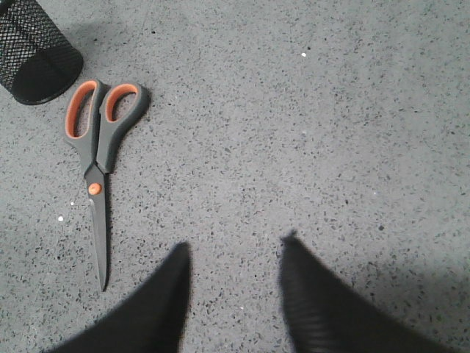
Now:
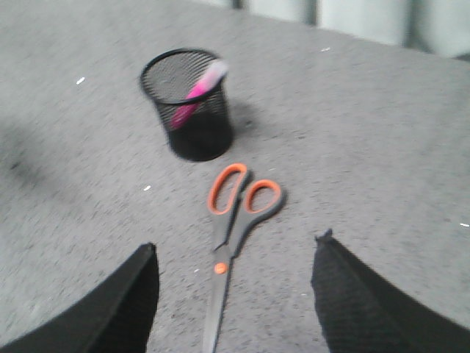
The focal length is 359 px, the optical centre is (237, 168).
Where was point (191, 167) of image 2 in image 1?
[45, 107]
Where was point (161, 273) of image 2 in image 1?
[36, 222]
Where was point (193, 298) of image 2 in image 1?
[76, 231]
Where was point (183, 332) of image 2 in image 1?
[73, 265]
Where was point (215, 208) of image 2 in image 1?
[77, 135]
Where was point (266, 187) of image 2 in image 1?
[127, 92]
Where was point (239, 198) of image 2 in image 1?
[98, 114]
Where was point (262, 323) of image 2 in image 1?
[153, 220]
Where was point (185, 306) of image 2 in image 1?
[69, 242]
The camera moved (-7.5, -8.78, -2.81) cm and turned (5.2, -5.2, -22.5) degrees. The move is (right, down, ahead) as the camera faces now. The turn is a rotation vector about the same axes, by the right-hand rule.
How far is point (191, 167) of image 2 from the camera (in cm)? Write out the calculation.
Same point in image 1: (45, 107)
Lens distortion: small
Corrected for the turn = (45, 107) rotated by (-5.2, 5.2, 22.5) degrees = (117, 83)
Parallax in y = 83 - 167 = -84 px
Pixels from centre = 83 - 168 = -85 px
Depth = (focal length * move down - pixels from centre * move ahead) / parallax = (359 * (-8.78) - (-85) * (-2.81)) / (-84) = (-3152.02 - 238.85) / (-84) = -3390.87 / (-84) = 40.4 cm
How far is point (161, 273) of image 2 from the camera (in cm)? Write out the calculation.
Same point in image 1: (36, 222)
Lens distortion: small
Corrected for the turn = (36, 222) rotated by (-5.2, 5.2, 22.5) degrees = (64, 179)
Parallax in x = 64 - 161 = -97 px
Pixels from centre = 64 - 237 = -173 px
Depth = (focal length * move right - pixels from centre * move ahead) / parallax = (359 * (-7.5) - (-173) * (-2.81)) / (-97) = (-2692.5 - 486.13) / (-97) = -3178.63 / (-97) = 32.8 cm
